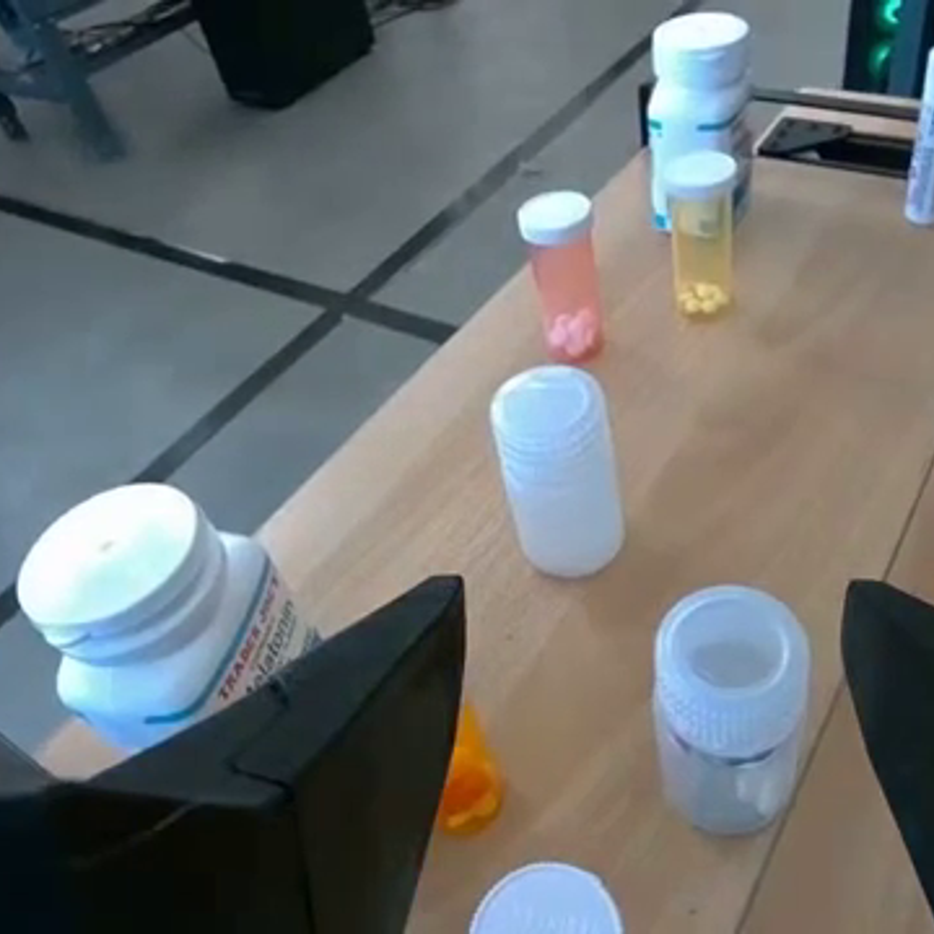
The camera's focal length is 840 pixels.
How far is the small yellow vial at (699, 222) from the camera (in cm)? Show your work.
Actual size: about 6.4 cm
Endpoints: (699, 151), (699, 317)
Size in the image = 317 - 151 = 166 px
Depth = focal length * actual size / size in the image = 840 * 6.4 / 166 = 32.4 cm
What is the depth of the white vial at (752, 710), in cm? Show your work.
Actual size: about 3.0 cm
Endpoints: (655, 710), (805, 710)
Size in the image = 805 - 655 = 150 px
Depth = focal length * actual size / size in the image = 840 * 3.0 / 150 = 16.8 cm
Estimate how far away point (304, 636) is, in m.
0.23
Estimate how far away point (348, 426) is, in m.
1.84
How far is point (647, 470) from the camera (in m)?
0.29
